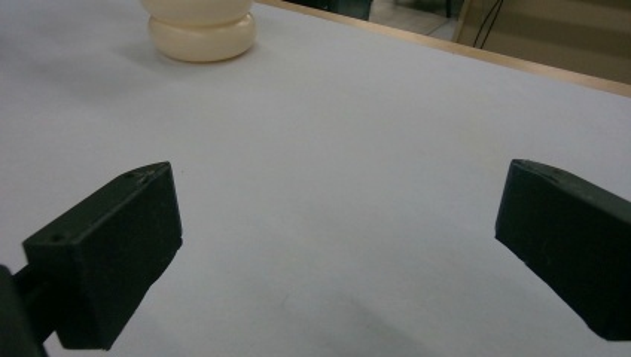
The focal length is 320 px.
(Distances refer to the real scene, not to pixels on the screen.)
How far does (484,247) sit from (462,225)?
0.051 feet

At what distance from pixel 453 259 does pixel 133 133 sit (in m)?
0.210

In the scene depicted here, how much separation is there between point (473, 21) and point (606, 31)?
0.427 meters

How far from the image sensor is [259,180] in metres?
0.188

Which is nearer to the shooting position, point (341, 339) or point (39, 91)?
point (341, 339)

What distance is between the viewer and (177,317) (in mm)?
126

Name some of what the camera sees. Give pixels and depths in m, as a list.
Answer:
- cup (200,26): 0.280 m

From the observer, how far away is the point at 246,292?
0.136 meters

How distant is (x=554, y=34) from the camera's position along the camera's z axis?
3.882ft

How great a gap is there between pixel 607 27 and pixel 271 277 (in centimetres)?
150.0

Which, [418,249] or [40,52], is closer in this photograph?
[418,249]

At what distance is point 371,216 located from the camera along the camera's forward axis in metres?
0.171

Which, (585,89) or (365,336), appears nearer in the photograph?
(365,336)

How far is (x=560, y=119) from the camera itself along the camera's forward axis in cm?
25.4

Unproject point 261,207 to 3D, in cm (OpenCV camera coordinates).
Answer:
(-2.8, 1.5, 17.2)

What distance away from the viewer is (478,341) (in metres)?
0.124

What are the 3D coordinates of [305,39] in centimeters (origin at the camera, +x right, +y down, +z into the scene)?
(-1.0, -15.8, 36.3)

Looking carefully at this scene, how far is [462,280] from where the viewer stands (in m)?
0.144
